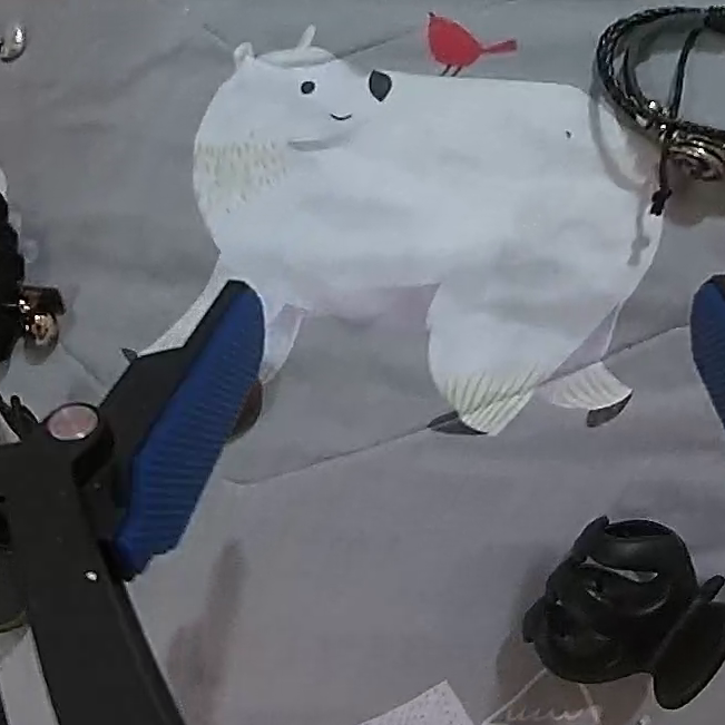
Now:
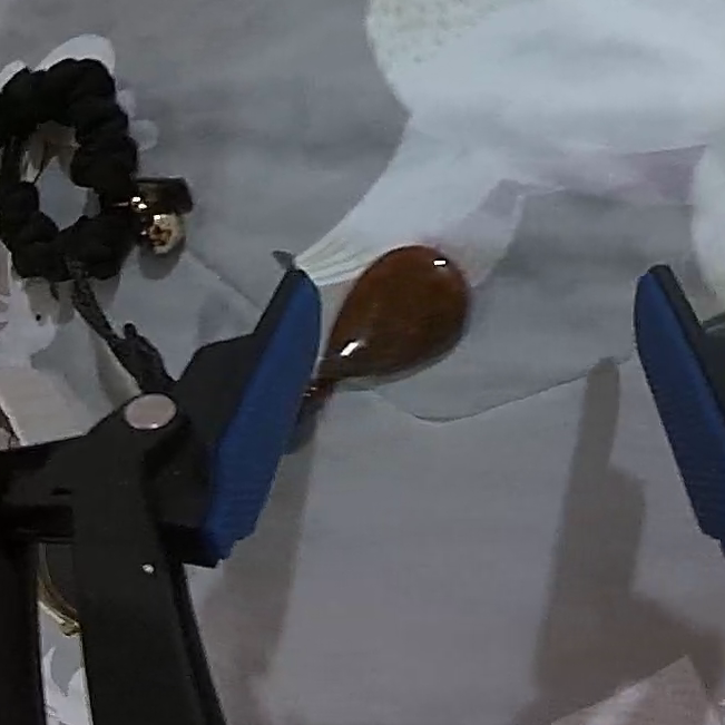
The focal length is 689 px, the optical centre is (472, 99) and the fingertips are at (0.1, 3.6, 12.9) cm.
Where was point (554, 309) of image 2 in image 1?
[324, 404]
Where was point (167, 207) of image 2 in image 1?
[45, 310]
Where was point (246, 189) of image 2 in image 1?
[103, 300]
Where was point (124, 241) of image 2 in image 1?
[12, 333]
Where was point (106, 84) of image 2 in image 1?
[1, 207]
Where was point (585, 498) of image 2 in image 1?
[355, 550]
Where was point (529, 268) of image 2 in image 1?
[305, 373]
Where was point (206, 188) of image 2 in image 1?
[74, 297]
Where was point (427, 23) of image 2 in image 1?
[236, 181]
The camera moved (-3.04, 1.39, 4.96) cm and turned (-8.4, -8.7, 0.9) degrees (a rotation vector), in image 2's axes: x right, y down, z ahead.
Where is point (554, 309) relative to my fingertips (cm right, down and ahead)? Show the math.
Same point in image 1: (324, 404)
Lens distortion: too large to triangulate
Depth ≈ 14.3 cm
Right of the camera ≈ 1.8 cm
Down from the camera ≈ 4.5 cm
From the fingertips = (right, down, depth) - fingertips = (1.8, 4.5, 14.3) - (0.1, 3.6, 12.9) = (1.7, 0.9, 1.4) cm
Between the fingers? maybe
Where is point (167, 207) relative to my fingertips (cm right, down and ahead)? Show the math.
Same point in image 1: (45, 310)
Lens distortion: too large to triangulate
Depth ≈ 15.9 cm
Right of the camera ≈ -7.7 cm
Down from the camera ≈ 2.7 cm
From the fingertips = (right, down, depth) - fingertips = (-7.7, 2.7, 15.9) - (0.1, 3.6, 12.9) = (-7.8, -0.9, 3.0) cm
Between the fingers? no
